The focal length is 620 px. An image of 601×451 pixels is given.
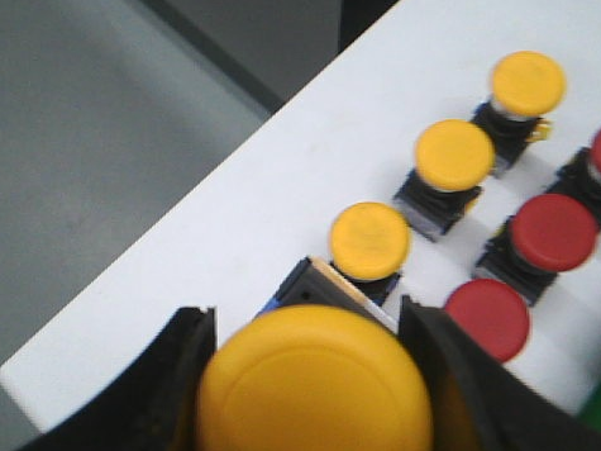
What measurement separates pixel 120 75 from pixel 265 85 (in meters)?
0.354

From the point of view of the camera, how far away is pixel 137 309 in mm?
354

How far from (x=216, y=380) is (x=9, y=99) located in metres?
1.391

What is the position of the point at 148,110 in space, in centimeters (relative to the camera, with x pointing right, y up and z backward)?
(-31.8, 24.0, -129.8)

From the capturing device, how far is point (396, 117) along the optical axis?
394 millimetres

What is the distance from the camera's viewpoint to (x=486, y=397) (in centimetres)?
8.7

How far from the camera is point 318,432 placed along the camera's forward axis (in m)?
0.097

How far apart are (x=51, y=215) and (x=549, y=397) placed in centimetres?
108.6

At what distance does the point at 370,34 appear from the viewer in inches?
16.43

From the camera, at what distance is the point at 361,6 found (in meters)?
0.747

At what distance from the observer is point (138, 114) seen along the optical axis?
129.5 cm

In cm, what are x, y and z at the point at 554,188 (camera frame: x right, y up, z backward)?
(14.0, 2.1, -34.1)

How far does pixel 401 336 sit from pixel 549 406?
0.045m

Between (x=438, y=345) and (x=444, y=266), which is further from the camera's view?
(x=444, y=266)

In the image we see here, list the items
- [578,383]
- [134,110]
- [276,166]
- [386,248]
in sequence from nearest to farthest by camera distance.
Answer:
[386,248]
[578,383]
[276,166]
[134,110]

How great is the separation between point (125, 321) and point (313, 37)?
649mm

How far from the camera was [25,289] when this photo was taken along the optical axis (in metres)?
1.164

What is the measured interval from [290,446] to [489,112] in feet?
0.921

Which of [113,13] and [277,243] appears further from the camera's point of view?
[113,13]

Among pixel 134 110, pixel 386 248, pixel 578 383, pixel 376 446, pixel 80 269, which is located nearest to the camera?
pixel 376 446

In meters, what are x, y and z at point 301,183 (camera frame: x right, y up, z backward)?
(0.001, 0.026, -0.380)

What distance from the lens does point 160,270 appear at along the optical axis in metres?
0.362

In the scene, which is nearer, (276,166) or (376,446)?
(376,446)
